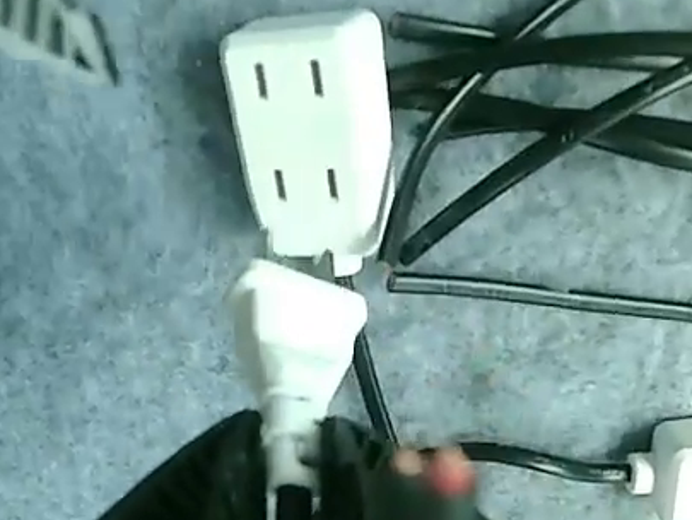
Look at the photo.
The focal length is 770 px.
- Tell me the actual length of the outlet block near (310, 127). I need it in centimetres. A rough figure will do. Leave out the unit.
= 5
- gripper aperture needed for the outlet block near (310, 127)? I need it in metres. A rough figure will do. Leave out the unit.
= 0.03
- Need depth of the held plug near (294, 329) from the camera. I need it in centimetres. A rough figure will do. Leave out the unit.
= 14
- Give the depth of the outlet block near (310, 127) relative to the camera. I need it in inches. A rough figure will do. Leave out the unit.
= 6
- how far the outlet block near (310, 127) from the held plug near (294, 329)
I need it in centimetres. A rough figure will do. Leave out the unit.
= 4
